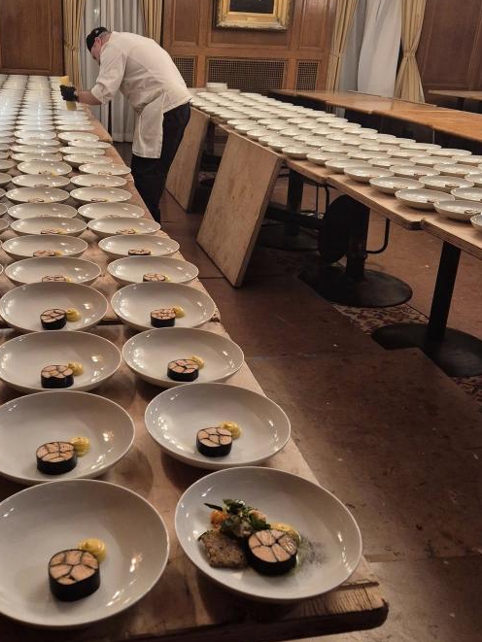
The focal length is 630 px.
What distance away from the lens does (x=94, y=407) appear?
1.04 m

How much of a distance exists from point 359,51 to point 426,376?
25.6 feet

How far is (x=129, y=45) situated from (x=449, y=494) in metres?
3.33

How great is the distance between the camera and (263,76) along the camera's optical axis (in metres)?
8.47

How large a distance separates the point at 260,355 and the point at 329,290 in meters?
1.01

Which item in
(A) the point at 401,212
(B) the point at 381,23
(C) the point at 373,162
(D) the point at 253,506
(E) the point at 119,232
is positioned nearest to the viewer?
(D) the point at 253,506

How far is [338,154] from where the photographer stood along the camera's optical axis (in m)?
3.20

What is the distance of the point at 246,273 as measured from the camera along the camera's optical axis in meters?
4.06

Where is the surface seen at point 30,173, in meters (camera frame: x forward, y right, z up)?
(2.44, -0.84, 0.59)

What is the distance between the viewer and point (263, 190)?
144 inches

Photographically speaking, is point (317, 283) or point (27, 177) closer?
point (27, 177)

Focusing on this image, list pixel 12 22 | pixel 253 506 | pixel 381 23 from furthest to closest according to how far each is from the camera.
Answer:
pixel 381 23, pixel 12 22, pixel 253 506

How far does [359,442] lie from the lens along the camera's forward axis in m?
2.44

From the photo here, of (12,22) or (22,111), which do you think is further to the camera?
(12,22)

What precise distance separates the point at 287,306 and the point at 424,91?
6918 millimetres

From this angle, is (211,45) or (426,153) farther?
(211,45)

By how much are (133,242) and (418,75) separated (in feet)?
28.2

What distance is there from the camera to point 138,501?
850 mm

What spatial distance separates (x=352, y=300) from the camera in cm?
381

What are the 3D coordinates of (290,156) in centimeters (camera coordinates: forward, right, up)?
(333, 26, 87)

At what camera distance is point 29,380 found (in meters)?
1.13

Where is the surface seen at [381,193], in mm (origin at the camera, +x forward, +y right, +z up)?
(2594, 568, 520)

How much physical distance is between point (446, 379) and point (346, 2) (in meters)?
7.41
